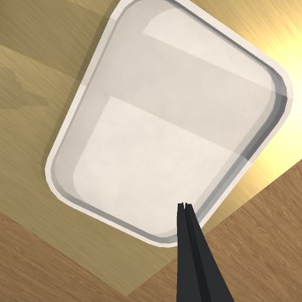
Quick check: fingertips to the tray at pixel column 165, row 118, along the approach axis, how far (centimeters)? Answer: 21.7
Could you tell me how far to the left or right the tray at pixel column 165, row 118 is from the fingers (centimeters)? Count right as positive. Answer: -0.6
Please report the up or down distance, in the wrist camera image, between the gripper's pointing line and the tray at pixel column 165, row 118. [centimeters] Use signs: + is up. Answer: 0.7
